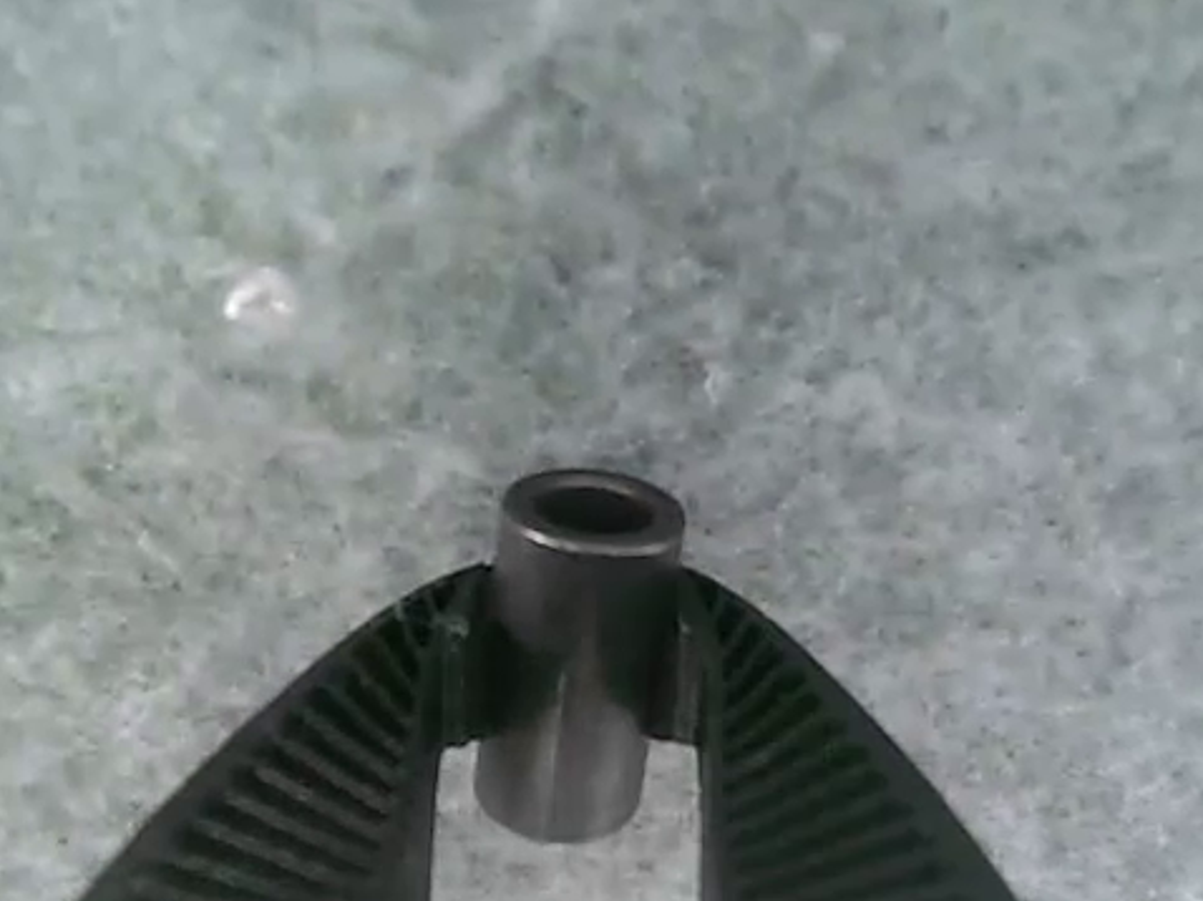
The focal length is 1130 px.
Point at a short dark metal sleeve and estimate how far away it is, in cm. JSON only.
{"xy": [590, 539], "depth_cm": 10.7}
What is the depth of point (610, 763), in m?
0.12
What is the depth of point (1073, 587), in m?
0.13
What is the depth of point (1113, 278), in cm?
12.1
